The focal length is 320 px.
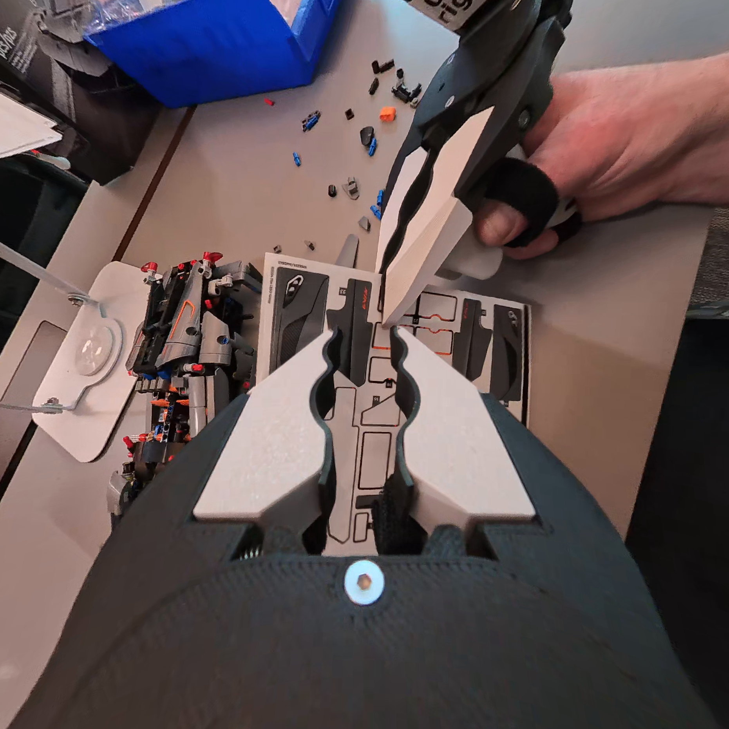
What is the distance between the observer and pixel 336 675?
0.133 feet

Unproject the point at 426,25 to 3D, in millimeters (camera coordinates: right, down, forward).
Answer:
(65, -352, 326)

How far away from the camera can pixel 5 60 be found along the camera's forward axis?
347 millimetres

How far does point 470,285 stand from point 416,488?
20.6 cm

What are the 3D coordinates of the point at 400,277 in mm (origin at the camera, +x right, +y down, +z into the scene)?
(17, -41, 150)

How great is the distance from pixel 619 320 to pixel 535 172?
0.396 ft

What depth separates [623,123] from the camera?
5.62 inches

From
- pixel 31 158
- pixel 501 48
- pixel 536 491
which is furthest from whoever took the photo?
pixel 31 158

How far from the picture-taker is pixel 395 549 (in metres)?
0.154

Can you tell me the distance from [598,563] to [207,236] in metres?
0.430

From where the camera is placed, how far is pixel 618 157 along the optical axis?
0.493 feet

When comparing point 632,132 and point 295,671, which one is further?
point 632,132

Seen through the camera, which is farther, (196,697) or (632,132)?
(632,132)

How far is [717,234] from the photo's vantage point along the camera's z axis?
839 mm

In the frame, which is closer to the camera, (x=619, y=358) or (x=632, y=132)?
(x=632, y=132)

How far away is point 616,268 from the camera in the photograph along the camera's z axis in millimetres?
209

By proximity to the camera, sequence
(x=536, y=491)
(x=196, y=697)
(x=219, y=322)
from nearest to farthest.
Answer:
(x=196, y=697) < (x=536, y=491) < (x=219, y=322)

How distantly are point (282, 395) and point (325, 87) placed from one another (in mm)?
421

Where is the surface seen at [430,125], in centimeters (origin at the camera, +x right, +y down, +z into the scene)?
(3.5, -12.9, 16.9)

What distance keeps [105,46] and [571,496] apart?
0.643 metres

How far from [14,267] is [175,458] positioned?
127.9cm

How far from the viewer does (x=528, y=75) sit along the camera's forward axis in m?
0.120

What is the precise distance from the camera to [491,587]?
0.159ft
